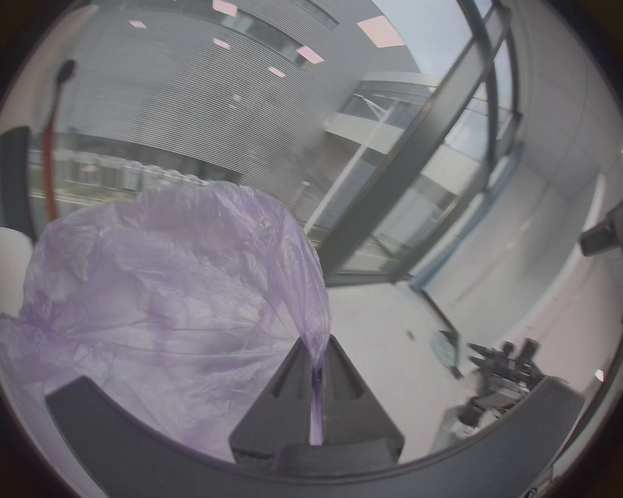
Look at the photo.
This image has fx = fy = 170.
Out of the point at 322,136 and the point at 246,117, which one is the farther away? The point at 322,136
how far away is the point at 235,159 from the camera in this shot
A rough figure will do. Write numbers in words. Four hundred sixty-eight millimetres
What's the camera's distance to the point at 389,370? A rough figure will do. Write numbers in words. Eight hundred seventy-two millimetres
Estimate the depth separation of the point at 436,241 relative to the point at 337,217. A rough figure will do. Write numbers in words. Eight hundred ten millimetres
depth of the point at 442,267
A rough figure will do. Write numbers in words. Two thousand seventy-two millimetres
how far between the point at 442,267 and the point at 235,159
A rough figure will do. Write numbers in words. Two thousand seven hundred twenty-nine millimetres
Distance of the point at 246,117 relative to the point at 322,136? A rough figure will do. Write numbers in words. Two hundred seventy-two millimetres
